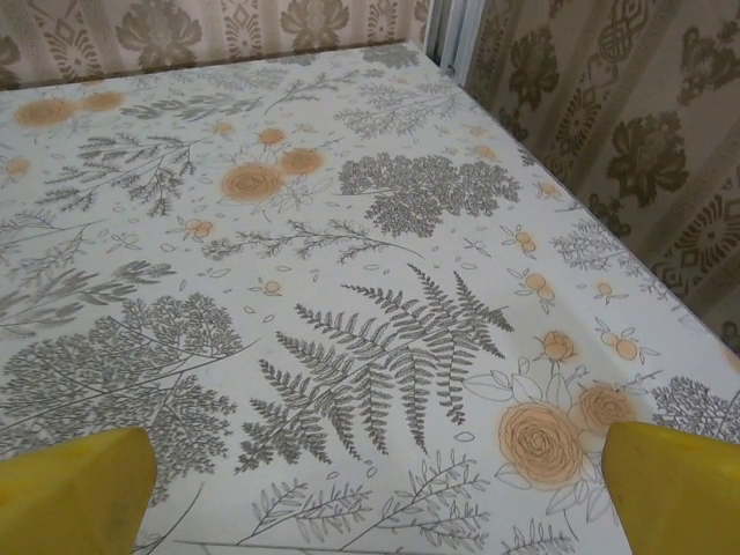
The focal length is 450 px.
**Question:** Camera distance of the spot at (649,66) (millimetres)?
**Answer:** About 310 millimetres.

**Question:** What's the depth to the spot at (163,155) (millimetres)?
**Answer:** About 323 millimetres.

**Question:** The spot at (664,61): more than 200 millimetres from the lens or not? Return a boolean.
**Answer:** True

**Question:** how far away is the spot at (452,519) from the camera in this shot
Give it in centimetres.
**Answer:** About 18.7 centimetres.

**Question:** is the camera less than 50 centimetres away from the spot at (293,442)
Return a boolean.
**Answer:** True

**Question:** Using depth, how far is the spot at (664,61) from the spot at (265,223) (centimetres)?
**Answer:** About 28.7 centimetres.

